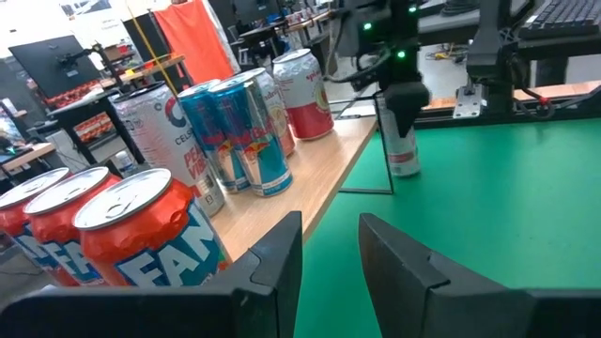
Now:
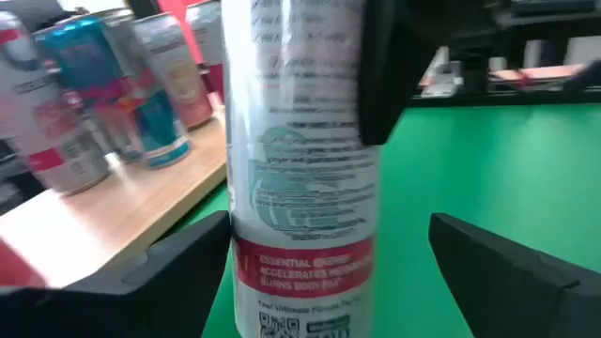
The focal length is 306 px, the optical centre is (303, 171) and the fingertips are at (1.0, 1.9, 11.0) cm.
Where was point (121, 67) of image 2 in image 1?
[252, 118]
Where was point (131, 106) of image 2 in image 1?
[258, 148]
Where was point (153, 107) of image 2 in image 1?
[272, 148]
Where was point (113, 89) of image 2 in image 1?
[245, 136]
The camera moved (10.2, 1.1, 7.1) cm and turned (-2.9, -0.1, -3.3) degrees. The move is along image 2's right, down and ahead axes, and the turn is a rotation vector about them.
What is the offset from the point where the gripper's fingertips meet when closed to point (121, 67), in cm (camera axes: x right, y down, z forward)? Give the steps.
Match in image 1: (252, 118)
Lens distortion: small
Without the rotation = (252, 118) rotated by (2.9, 0.1, 3.3) degrees = (256, 99)
Disparity in x = 256 - 121 = 135 px
Pixels from centre = 256 - 303 = -47 px
Depth = (focal length * move right - pixels from centre * move ahead) / disparity = (306 * 10.2 - (-47) * 7.1) / 135 = (3121.2 - (-333.7)) / 135 = 3454.9 / 135 = 25.6 cm
Right of the camera: about -15.4 cm
Down from the camera: about -8.9 cm
Offset = (right, down, depth) - fingertips = (-15.4, -8.9, 25.6) - (1.0, 1.9, 11.0) = (-16.4, -10.8, 14.6) cm
If I closed now, would that point be between the fingertips? no
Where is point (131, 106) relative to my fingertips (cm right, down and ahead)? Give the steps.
Match in image 1: (258, 148)
Lens distortion: small
Without the rotation = (258, 148) rotated by (2.9, 0.1, 3.3) degrees = (260, 130)
Disparity in x = 260 - 131 = 129 px
Pixels from centre = 260 - 303 = -43 px
Depth = (focal length * move right - pixels from centre * move ahead) / disparity = (306 * 10.2 - (-43) * 7.1) / 129 = (3121.2 - (-305.3)) / 129 = 3426.5 / 129 = 26.6 cm
Right of the camera = (x - centre x) * depth / focal length = (131 - 303) * 26.6 / 306 = -15.0 cm
Down from the camera = (y - centre y) * depth / focal length = (106 - 171) * 26.6 / 306 = -5.7 cm
Offset = (right, down, depth) - fingertips = (-15.0, -5.7, 26.6) - (1.0, 1.9, 11.0) = (-16.0, -7.6, 15.6) cm
If I closed now, would that point be between the fingertips? no
